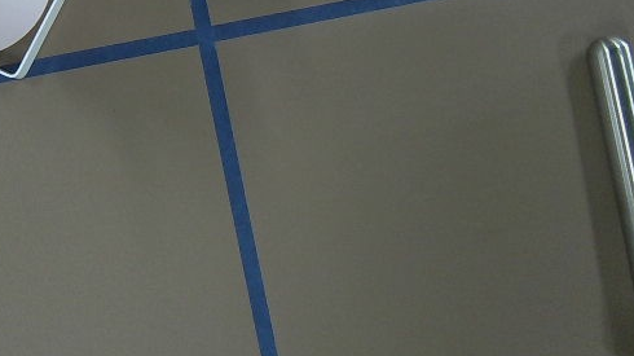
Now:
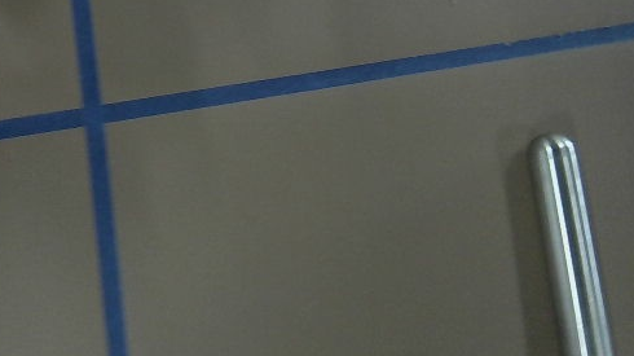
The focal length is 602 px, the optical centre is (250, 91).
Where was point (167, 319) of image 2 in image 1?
[277, 206]
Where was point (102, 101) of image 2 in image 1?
[212, 23]
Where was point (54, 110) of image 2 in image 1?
[171, 32]
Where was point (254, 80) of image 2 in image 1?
[342, 0]
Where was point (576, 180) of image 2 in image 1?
[631, 74]
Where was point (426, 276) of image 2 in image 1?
[499, 165]
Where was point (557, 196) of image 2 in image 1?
[614, 89]
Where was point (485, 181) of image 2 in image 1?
[549, 82]
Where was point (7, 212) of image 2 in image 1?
[137, 120]
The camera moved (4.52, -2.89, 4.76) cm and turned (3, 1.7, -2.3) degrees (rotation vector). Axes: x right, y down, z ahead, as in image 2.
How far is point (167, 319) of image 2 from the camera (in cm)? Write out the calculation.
In image 1: (277, 206)
Lens distortion: small
Corrected for the turn = (277, 206) rotated by (-3, -1.7, 2.3) degrees = (254, 240)
Parallax in x = 254 − 167 = 87 px
Pixels from centre = 254 − 250 = 4 px
Depth = (focal length × move right − pixels from centre × move ahead) / parallax = (602 × 4.52 − 4 × 4.76) / 87 = (2721.04 − 19.04) / 87 = 2702 / 87 = 31.1 cm
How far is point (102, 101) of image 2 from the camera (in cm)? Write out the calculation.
In image 1: (212, 23)
Lens distortion: small
Corrected for the turn = (212, 23) rotated by (-3, -1.7, 2.3) degrees = (196, 53)
Parallax in x = 196 − 102 = 94 px
Pixels from centre = 196 − 250 = -54 px
Depth = (focal length × move right − pixels from centre × move ahead) / parallax = (602 × 4.52 − (-54) × 4.76) / 94 = (2721.04 − (-257.04)) / 94 = 2978.08 / 94 = 31.7 cm
